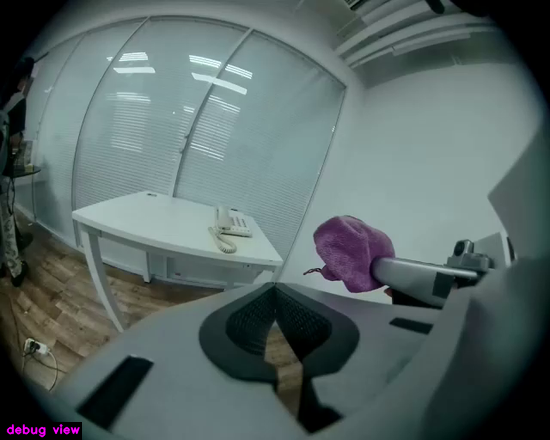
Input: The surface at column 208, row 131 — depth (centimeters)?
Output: About 74.4 centimetres
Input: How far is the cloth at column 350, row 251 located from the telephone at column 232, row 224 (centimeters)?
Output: About 51.9 centimetres
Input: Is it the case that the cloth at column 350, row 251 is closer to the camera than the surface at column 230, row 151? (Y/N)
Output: Y
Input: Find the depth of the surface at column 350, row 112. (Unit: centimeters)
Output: About 98.0 centimetres
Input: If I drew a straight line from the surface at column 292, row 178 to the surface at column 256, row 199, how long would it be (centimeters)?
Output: About 35.0 centimetres
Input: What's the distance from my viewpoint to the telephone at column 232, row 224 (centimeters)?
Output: About 56.5 centimetres
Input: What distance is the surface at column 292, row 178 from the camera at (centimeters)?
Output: About 105.6 centimetres
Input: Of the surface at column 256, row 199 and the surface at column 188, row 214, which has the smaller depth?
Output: The surface at column 188, row 214
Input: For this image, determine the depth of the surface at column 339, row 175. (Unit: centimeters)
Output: About 96.6 centimetres
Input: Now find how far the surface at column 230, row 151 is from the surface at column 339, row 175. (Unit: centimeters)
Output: About 85.8 centimetres
